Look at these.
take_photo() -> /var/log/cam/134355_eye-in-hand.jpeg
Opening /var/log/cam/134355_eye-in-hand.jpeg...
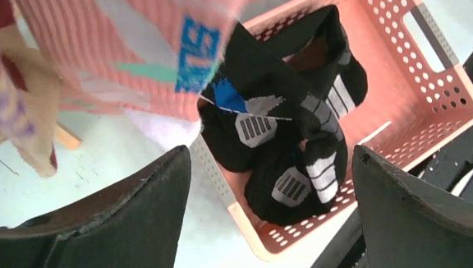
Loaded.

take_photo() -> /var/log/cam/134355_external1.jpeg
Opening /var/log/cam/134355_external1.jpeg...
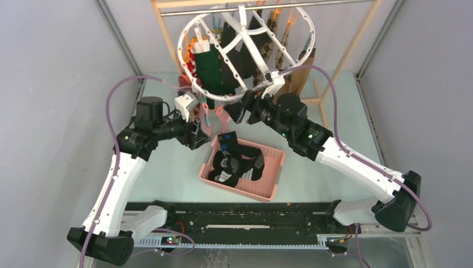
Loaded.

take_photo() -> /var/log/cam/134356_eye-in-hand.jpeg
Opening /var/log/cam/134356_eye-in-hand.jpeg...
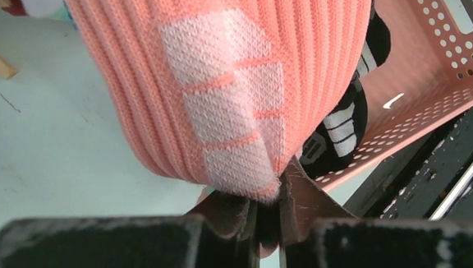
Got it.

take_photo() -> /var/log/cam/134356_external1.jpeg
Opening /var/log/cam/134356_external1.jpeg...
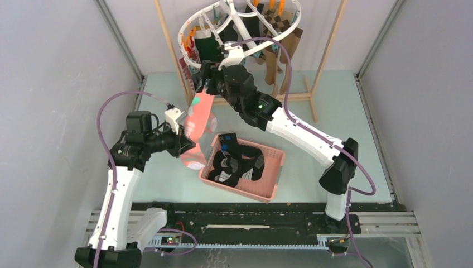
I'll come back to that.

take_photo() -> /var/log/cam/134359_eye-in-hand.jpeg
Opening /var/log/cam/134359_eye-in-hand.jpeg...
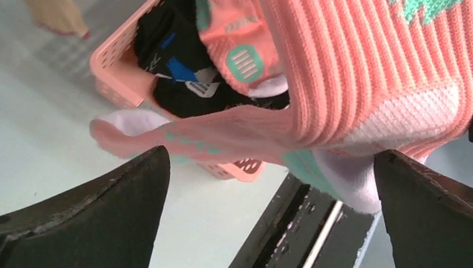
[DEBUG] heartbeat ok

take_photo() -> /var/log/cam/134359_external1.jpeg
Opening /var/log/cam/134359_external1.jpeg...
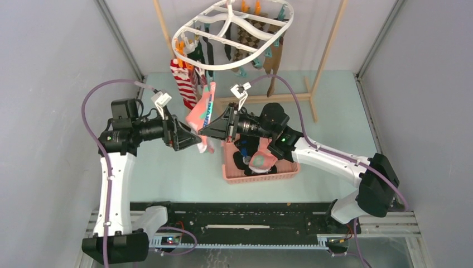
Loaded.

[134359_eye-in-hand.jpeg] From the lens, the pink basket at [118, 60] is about 43 cm away.
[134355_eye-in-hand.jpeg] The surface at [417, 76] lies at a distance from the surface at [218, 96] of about 26 cm.
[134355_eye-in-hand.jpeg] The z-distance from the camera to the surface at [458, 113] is 38 cm.
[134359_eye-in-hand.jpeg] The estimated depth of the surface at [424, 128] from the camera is 10 cm.
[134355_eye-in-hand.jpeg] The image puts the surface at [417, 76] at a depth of 42 cm.
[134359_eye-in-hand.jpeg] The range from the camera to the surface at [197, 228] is 44 cm.
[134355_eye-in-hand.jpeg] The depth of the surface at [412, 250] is 8 cm.
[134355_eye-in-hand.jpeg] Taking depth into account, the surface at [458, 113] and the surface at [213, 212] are 30 cm apart.
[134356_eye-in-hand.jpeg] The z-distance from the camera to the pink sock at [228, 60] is 8 cm.
